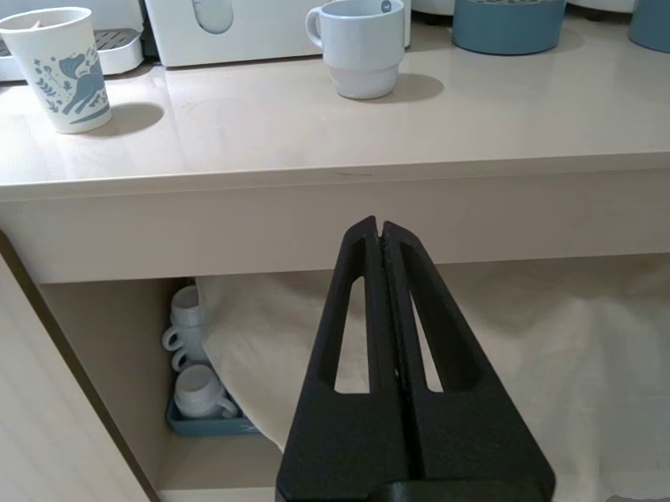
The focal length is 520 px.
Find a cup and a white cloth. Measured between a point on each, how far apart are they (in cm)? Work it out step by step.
Cup: at (357, 24), depth ≈ 43.0 cm
White cloth: at (596, 329), depth ≈ 65.1 cm
Difference across the image ≈ 42.3 cm
Depth difference = 65.1 - 43.0 = 22.1 cm
Distance = sqrt(difference across the image^2 + depth difference^2) = sqrt(42.3^2 + 22.1^2) = 47.7 cm
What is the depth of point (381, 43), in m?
0.447
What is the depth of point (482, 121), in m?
0.433
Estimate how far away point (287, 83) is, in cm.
52.5
